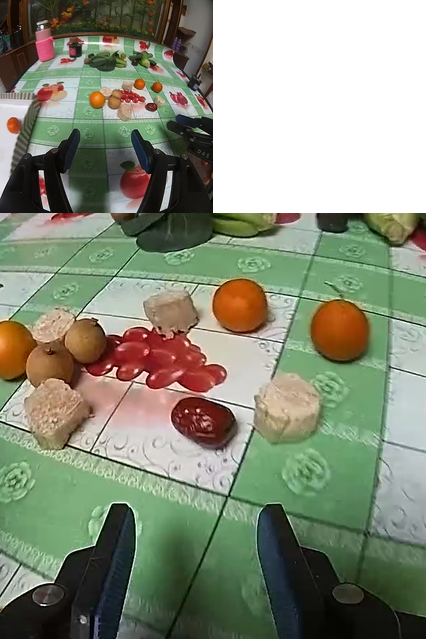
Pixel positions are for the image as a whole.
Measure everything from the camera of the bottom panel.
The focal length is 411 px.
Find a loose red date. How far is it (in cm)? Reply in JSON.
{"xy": [203, 421], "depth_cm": 17.1}
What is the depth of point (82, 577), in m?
0.085
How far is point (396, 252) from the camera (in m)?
0.274
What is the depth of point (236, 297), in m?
0.213
